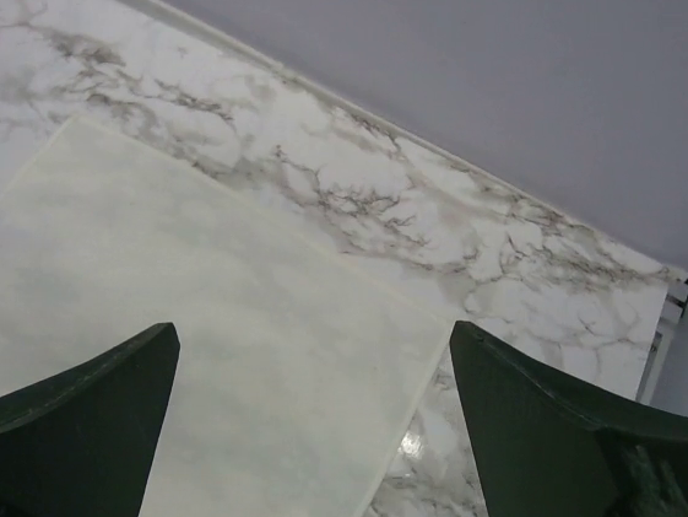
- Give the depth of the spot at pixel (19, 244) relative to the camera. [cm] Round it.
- Roughly 48 centimetres from the viewpoint.
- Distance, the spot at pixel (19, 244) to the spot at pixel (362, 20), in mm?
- I'd say 410 millimetres.
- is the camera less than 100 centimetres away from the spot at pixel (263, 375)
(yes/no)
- Yes.
